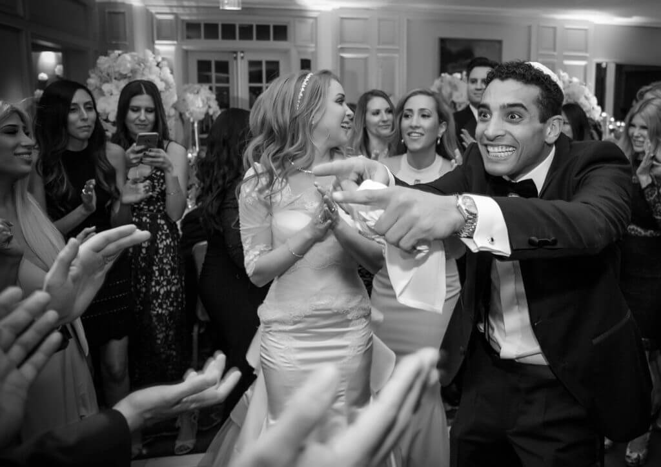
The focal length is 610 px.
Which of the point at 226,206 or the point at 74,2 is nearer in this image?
the point at 226,206

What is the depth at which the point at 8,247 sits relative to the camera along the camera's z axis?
154 centimetres

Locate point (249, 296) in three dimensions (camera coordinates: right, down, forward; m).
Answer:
(-0.38, 0.29, 2.83)

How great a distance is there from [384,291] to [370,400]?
93 cm

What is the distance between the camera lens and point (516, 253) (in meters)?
1.17

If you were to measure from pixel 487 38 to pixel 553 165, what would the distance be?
9.00 meters

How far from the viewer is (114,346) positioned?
111 inches

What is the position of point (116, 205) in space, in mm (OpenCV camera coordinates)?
(-1025, -135, 2916)

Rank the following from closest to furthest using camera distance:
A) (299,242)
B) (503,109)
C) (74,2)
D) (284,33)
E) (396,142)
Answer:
(503,109) < (299,242) < (396,142) < (74,2) < (284,33)

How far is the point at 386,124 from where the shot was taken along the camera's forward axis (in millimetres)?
3750

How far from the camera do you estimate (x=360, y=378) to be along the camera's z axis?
2.07 metres

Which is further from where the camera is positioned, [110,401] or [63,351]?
[110,401]

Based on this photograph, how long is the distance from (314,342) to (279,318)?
142 mm

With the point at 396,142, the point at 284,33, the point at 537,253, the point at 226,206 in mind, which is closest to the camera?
the point at 537,253

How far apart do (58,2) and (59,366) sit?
20.2 feet

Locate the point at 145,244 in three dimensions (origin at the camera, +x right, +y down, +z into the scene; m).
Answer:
(-0.89, 0.05, 2.92)

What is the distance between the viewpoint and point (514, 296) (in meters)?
1.65

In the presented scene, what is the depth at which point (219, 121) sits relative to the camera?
9.52 feet

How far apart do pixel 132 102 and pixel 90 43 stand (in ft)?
18.1

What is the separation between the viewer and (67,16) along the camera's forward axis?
7.23m

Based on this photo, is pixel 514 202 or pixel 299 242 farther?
pixel 299 242

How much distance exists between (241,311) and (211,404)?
181 centimetres

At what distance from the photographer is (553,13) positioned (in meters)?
9.95
